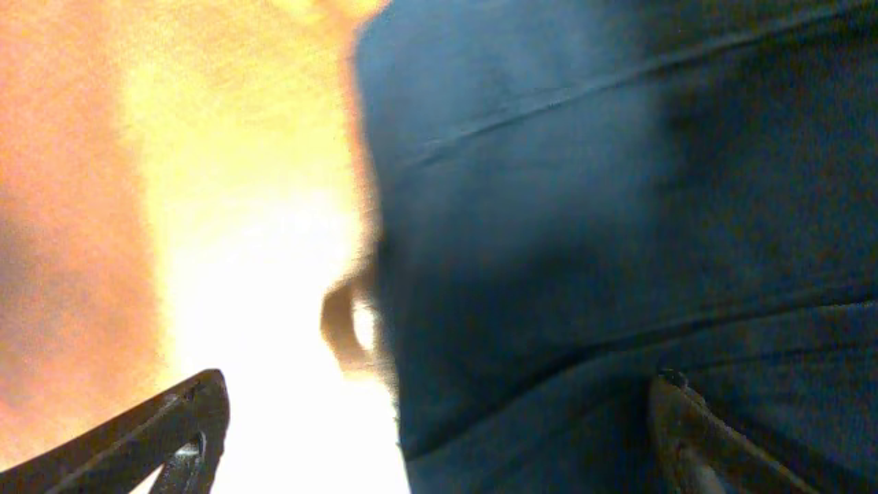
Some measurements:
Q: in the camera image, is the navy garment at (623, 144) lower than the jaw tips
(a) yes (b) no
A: b
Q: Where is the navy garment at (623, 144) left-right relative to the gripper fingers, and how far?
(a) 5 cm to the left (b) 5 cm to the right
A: b
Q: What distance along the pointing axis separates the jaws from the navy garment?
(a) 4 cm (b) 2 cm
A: a
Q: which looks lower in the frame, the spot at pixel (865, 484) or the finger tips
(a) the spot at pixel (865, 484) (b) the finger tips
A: a
